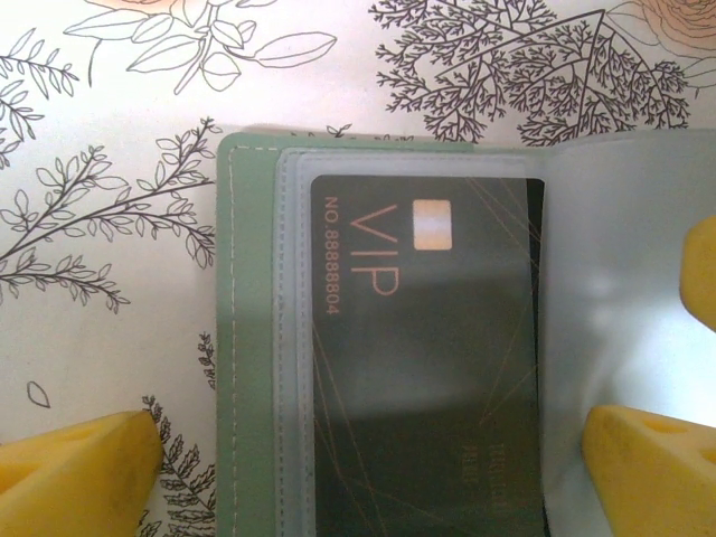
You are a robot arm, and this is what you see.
### Say how far the tool tip is from the black VIP credit card @ (426, 358). In mm, please. Use a full sentence.
Distance from the claw tips to the black VIP credit card @ (426, 358) is estimated at 20 mm.

